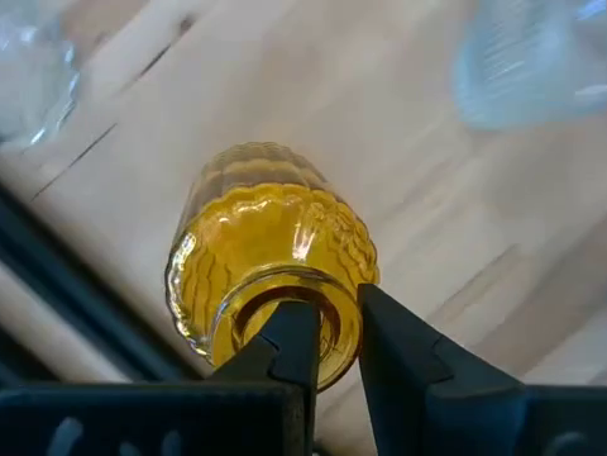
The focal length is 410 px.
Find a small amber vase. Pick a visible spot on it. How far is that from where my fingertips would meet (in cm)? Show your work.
Where the fingertips would meet: at (343, 303), depth ≈ 11.0 cm
Small amber vase: at (272, 245), depth ≈ 10.1 cm
Ahead = object depth − fingertip depth = 10.1 − 11.0 = -0.9 cm
Right of the fingertips ≈ -1.8 cm
Down from the fingertips ≈ -1.6 cm
Total distance = √(ahead² + right² + down²) = √((-0.9)² + (-1.8)² + (-1.6)²) = 2.6 cm
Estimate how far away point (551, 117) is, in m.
0.213
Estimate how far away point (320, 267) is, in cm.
10.2
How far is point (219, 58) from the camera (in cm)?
19.5
